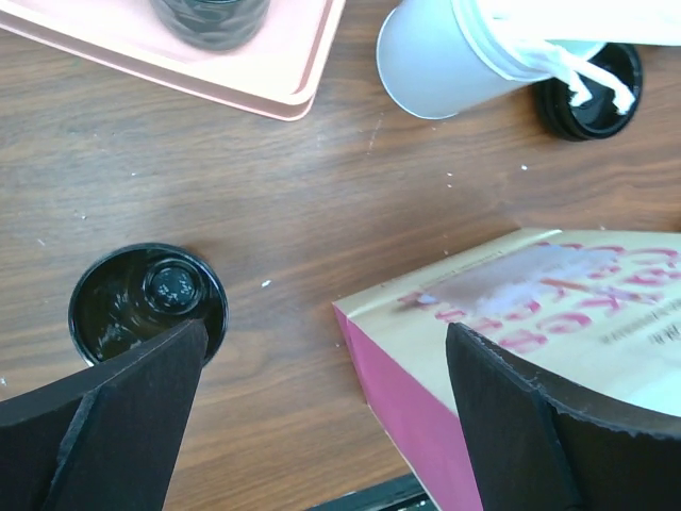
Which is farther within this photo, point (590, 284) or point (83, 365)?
point (83, 365)

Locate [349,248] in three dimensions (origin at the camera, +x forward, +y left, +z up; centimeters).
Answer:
(37.7, -0.2, 0.9)

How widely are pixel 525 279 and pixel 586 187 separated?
233 mm

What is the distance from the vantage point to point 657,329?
0.164 metres

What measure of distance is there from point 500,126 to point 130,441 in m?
0.402

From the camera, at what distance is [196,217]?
0.340m

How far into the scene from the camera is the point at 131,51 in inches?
11.08

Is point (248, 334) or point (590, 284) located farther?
point (248, 334)

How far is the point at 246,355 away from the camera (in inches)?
14.39

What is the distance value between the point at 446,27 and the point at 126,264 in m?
0.245

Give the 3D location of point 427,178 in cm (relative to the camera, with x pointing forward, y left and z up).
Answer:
(38.7, -7.5, 7.5)

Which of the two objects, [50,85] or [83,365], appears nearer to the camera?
[50,85]

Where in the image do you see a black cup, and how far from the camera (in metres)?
(144, 298), 0.323 metres

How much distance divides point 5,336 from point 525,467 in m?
0.379

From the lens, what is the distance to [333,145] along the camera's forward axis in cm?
36.1

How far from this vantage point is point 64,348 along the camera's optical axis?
32.7cm

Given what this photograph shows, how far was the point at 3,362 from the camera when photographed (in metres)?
0.318

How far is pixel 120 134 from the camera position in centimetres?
31.8

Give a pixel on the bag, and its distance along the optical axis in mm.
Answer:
(511, 319), 218 mm
